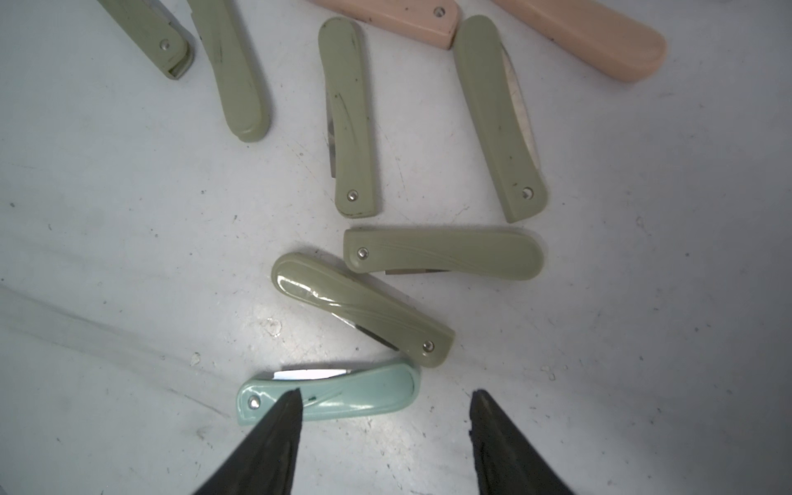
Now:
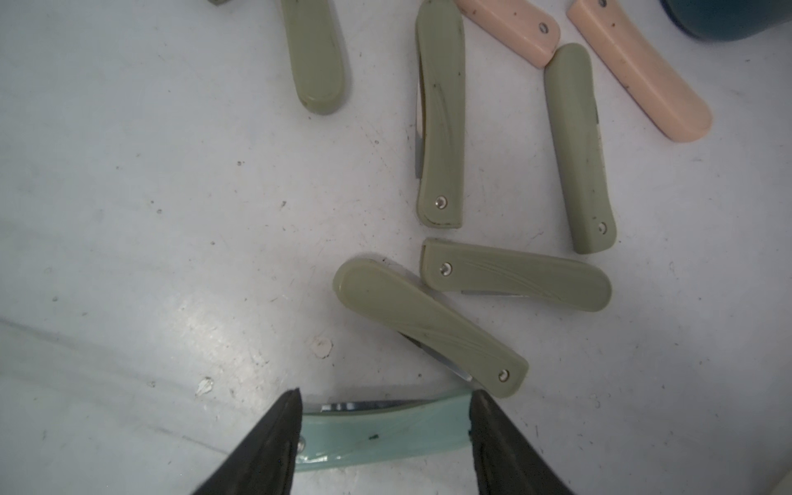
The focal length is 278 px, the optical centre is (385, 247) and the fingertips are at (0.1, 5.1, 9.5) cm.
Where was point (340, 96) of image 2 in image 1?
[264, 124]
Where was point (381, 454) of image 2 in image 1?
[320, 414]
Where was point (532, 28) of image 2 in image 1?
[427, 16]
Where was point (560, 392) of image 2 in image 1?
[504, 364]
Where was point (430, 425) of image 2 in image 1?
[363, 390]
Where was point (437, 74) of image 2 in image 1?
[336, 86]
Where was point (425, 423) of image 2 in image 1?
[357, 388]
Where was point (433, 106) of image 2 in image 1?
[336, 114]
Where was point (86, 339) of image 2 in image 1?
[123, 328]
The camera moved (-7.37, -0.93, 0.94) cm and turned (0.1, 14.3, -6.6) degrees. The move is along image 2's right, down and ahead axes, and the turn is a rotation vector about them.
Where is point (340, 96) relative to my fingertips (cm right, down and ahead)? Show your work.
In image 1: (264, 124)
Lens distortion: small
With the camera's turn undone = (264, 124) rotated by (-0.1, -14.3, 6.6) degrees = (188, 86)
Disparity in x = 188 − 340 = -152 px
Pixels from centre = 188 − 385 = -197 px
Depth = (focal length × move right − pixels from centre × move ahead) / disparity = (278 × (-7.37) − (-197) × 0.94) / (-152) = (-2048.86 − (-185.18)) / (-152) = -1863.68 / (-152) = 12.3 cm
Right of the camera ≈ -2.0 cm
Down from the camera ≈ -6.3 cm
Offset = (right, down, depth) − fingertips = (-2.0, -6.3, 12.3) − (0.1, 5.1, 9.5) = (-2.1, -11.4, 2.8) cm
Between the fingers? no
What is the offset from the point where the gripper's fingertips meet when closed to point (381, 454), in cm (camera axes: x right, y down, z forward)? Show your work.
In image 1: (320, 414)
Lens distortion: small
With the camera's turn undone = (320, 414) rotated by (-0.1, -14.3, 6.6) degrees = (219, 419)
Disparity in x = 219 − 381 = -162 px
Pixels from centre = 219 − 385 = -166 px
Depth = (focal length × move right − pixels from centre × move ahead) / disparity = (278 × (-7.37) − (-166) × 0.94) / (-162) = (-2048.86 − (-156.04)) / (-162) = -1892.82 / (-162) = 11.7 cm
Right of the camera ≈ -0.2 cm
Down from the camera ≈ 8.2 cm
Offset = (right, down, depth) − fingertips = (-0.2, 8.2, 11.7) − (0.1, 5.1, 9.5) = (-0.3, 3.1, 2.2) cm
Between the fingers? no
